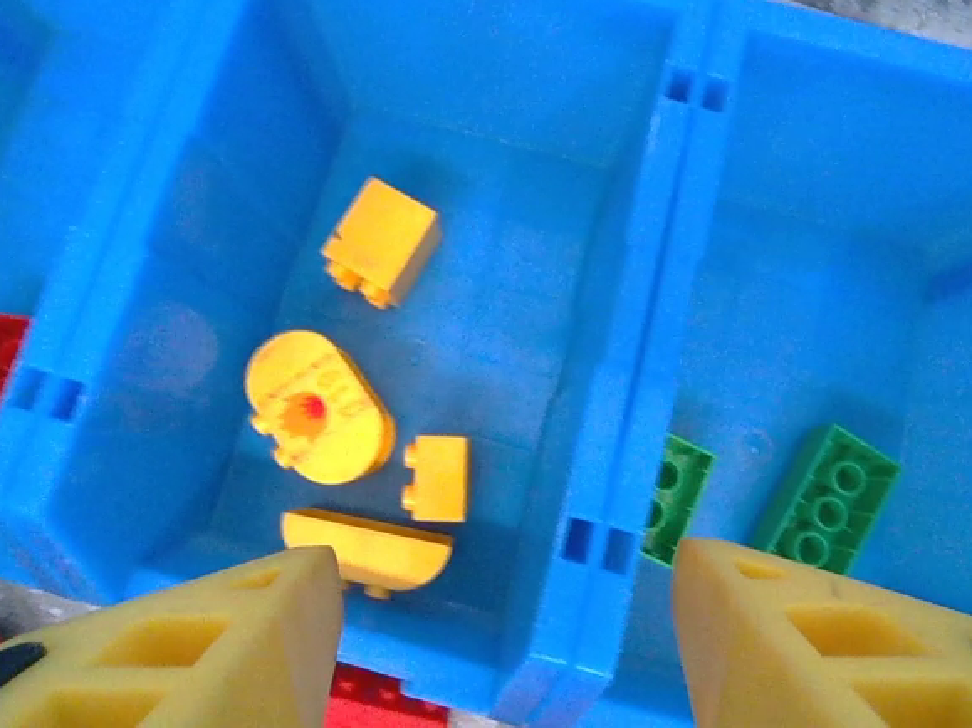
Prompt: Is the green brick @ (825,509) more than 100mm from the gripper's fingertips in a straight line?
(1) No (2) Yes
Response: (2) Yes

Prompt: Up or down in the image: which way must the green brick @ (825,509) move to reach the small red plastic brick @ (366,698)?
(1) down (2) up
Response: (1) down

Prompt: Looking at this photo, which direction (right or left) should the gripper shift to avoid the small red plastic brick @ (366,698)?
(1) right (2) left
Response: (1) right

